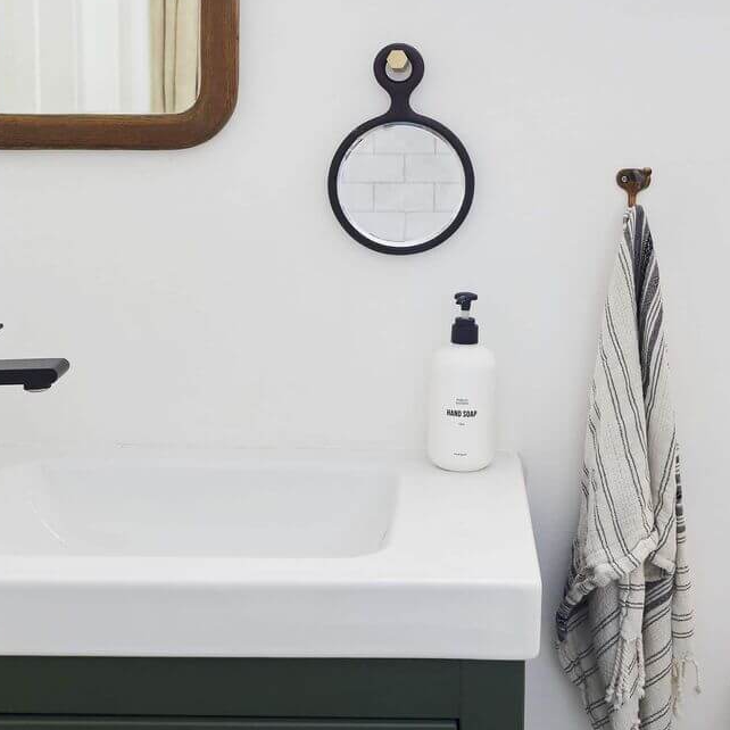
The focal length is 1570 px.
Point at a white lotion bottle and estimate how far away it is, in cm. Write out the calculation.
Pixel: (462, 397)
Endpoints: (459, 469), (466, 293)
Span in pixels = √((466 - 459)² + (469 - 293)²) = 176 px
Physical span ≈ 19.6 cm
Distance = focal length × physical span / span in pixels = 1570 × 19.6 / 176 = 174.8 cm
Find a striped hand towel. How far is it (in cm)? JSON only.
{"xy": [631, 538], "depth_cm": 172.4}
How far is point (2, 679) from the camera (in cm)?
146.3
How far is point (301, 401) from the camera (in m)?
1.836
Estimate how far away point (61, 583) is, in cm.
144.6
